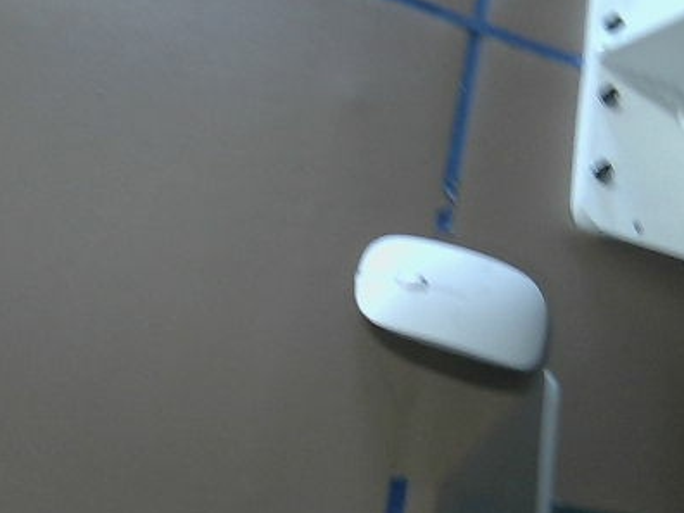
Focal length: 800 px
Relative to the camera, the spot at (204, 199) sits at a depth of 0.437 m.
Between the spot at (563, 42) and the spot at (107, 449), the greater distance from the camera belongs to the spot at (563, 42).
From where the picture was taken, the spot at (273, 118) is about 0.469 m away.
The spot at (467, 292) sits 0.433 m from the camera.
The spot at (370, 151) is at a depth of 0.479 m.
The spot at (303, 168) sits 0.462 m from the camera.
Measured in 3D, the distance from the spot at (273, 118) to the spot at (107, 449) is 0.209 m.
